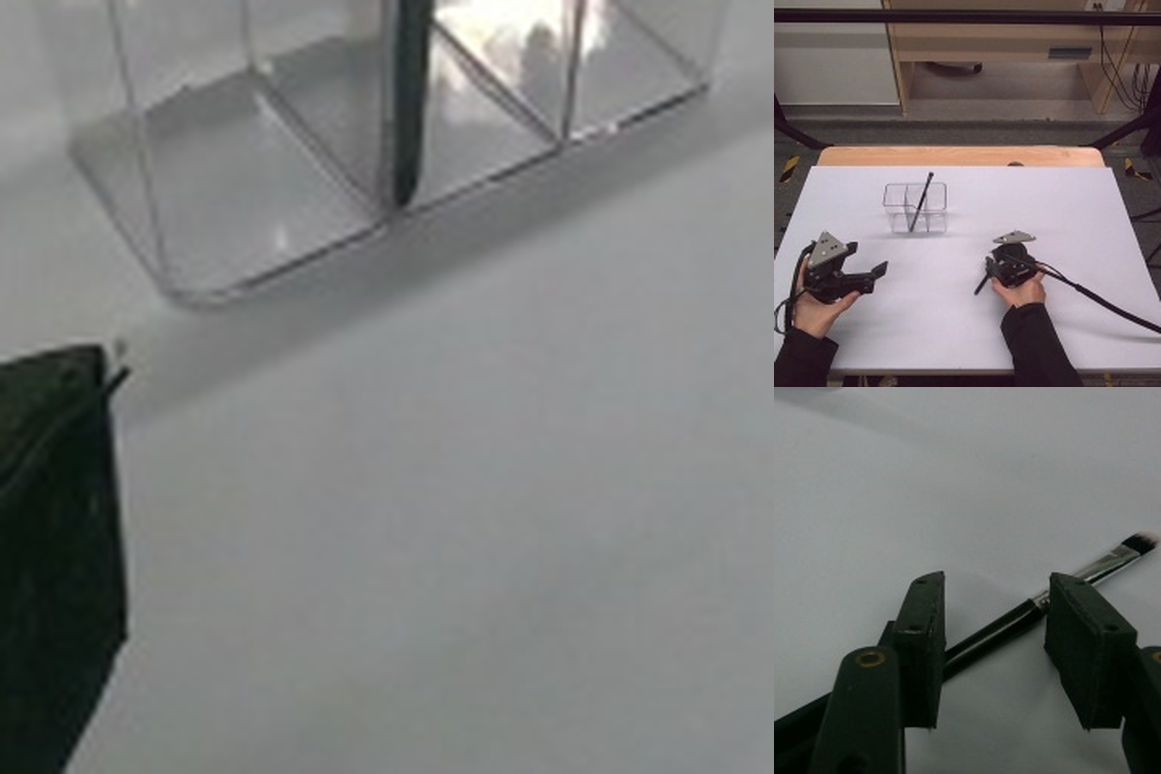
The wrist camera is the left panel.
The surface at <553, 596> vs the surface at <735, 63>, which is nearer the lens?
The surface at <553, 596>.
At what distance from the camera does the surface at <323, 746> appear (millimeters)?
Roughly 189 mm.
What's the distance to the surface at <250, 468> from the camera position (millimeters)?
Roughly 220 mm.
